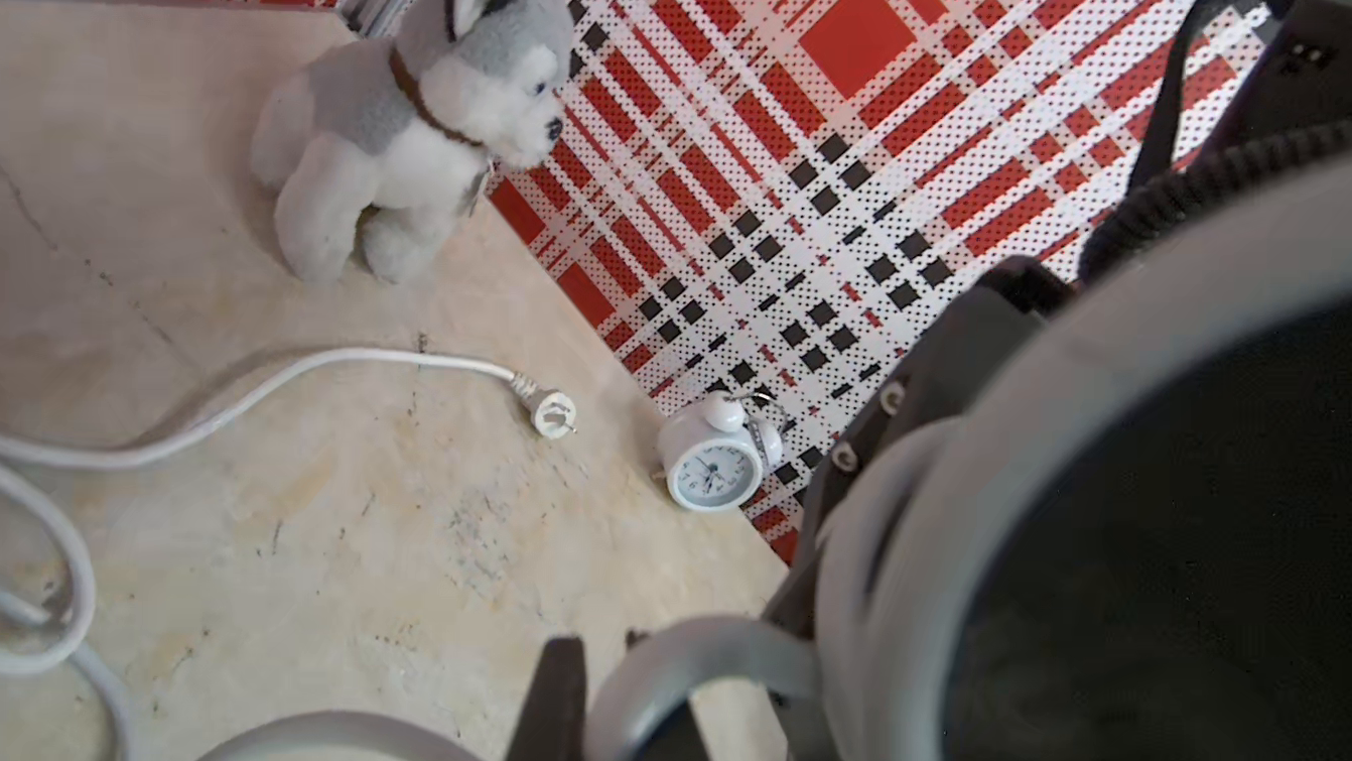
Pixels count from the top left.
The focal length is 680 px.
What's the actual width across the small white clock? No need to be exact. Spell it out. nine centimetres
Which object has the greater depth, the small white clock or the husky plush? the small white clock
How long is the husky plush, measured along its longest visible side? No need to be exact. Spell it out. twenty-three centimetres
